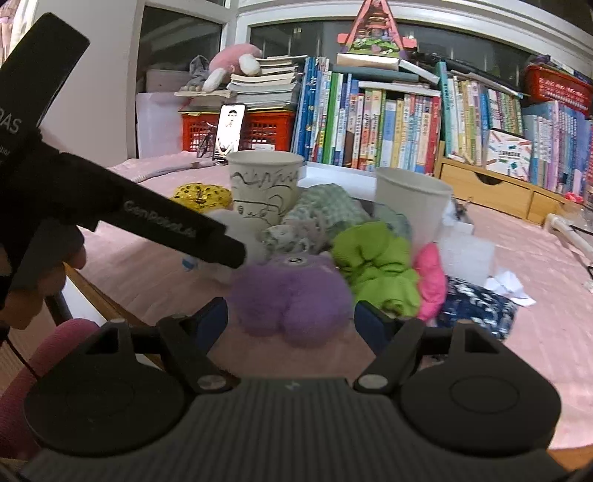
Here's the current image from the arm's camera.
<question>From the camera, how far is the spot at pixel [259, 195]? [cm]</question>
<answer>It's 24.7 cm away.</answer>
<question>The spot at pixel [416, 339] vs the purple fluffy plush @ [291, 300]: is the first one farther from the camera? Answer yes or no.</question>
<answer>no</answer>
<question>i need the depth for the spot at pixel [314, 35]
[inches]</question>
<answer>Around 32.2 in.</answer>
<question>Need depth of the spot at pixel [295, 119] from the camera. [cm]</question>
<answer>Around 66.9 cm.</answer>
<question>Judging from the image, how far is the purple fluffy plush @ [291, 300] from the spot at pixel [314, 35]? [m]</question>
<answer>Roughly 1.012 m in a straight line.</answer>
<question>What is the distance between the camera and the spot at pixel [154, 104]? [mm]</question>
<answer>Its depth is about 684 mm.</answer>
